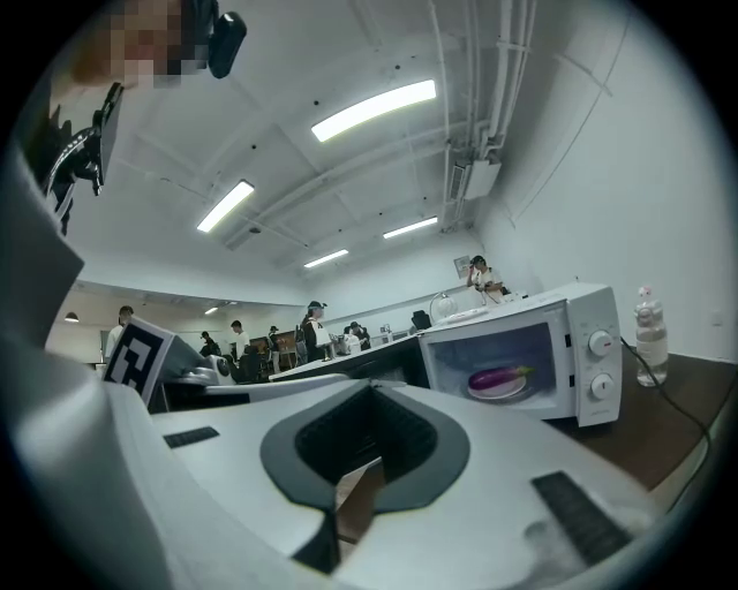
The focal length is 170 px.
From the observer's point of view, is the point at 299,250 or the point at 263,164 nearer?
the point at 263,164

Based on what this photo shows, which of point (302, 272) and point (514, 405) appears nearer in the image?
point (514, 405)

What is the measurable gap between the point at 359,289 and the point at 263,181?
11.336 feet

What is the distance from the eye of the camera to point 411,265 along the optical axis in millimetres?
4633

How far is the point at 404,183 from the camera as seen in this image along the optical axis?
9.721 ft

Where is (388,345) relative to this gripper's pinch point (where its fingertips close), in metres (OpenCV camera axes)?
(0.047, 0.070, 0.281)

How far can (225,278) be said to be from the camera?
124.58 inches

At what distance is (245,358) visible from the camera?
293.3 cm

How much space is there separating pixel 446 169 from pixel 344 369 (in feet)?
9.842

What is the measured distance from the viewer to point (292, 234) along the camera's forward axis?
3685mm

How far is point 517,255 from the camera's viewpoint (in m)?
2.640

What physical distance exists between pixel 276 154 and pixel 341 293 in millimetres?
3734

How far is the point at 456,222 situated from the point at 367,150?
292.7cm

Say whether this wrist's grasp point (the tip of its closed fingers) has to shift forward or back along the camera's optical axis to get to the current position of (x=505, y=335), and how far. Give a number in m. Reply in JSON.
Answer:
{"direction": "forward", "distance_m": 0.374}

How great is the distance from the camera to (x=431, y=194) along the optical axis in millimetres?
3328

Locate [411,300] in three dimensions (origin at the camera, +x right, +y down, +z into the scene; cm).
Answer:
(107.3, 23.7, 455.0)

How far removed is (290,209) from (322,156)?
114.4 cm

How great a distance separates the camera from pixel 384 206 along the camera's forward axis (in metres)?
3.539

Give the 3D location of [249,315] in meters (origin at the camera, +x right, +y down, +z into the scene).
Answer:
(-3.373, 0.669, 4.282)

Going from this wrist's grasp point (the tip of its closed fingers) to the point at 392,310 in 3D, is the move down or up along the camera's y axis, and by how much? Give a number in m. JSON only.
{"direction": "down", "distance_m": 0.471}

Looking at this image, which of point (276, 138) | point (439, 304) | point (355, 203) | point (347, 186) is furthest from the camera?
point (355, 203)

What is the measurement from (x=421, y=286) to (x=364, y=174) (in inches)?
119.79

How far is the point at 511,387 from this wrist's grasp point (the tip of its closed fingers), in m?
0.432

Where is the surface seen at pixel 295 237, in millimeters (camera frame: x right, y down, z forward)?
(-1760, -1256, 3830)

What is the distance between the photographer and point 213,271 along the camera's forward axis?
115.63 inches

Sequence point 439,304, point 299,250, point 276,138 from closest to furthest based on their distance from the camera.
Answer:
point 439,304, point 276,138, point 299,250

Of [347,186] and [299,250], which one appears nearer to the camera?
[347,186]
